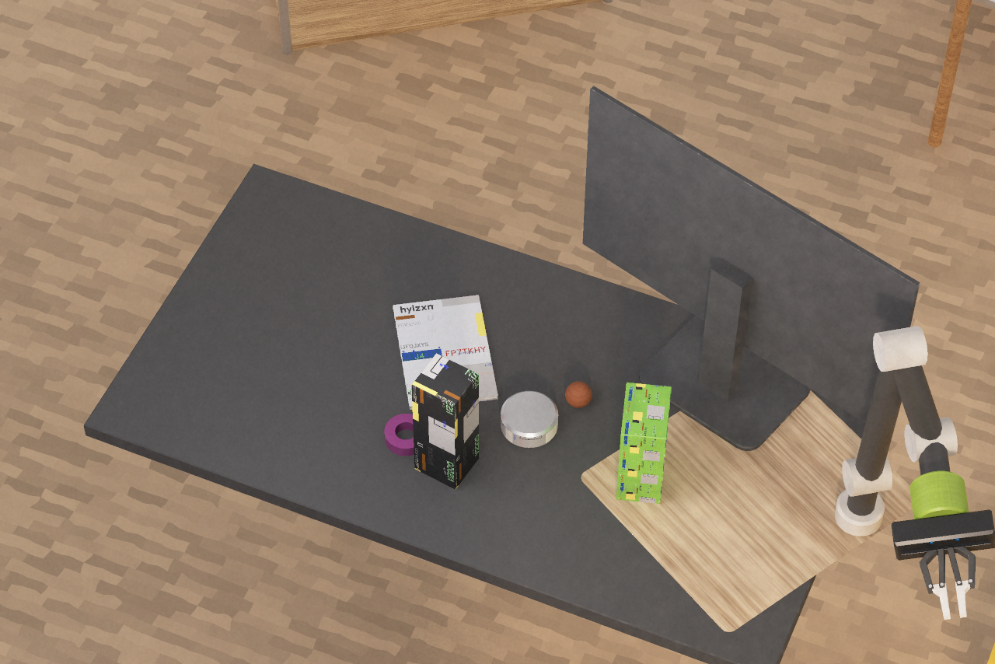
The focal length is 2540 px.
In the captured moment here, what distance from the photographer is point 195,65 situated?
17.514 feet

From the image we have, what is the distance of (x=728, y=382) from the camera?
12.285 feet

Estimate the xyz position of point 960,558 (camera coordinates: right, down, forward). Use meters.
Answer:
(0.839, 0.410, 4.595)

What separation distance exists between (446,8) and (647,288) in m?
0.85

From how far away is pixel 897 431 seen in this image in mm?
4767

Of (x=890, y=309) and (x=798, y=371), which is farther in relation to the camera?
(x=798, y=371)

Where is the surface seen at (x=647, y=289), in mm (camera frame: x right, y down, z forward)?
(295, -83, 4974)

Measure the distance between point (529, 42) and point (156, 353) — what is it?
1771mm

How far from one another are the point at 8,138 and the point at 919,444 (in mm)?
2457

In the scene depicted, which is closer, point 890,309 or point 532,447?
point 890,309

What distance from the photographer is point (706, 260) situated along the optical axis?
363.1 centimetres

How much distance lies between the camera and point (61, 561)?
4.58 metres

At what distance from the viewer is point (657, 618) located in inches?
140.22

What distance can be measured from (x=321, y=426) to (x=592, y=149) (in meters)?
0.58

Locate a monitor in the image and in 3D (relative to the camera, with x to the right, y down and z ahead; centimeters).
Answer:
(736,279), at (33.7, -7.4, 357.6)

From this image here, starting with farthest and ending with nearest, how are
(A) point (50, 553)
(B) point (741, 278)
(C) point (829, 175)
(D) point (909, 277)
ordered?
1. (C) point (829, 175)
2. (A) point (50, 553)
3. (B) point (741, 278)
4. (D) point (909, 277)

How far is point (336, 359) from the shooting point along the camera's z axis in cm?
383.8

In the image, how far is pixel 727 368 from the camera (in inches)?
146.64
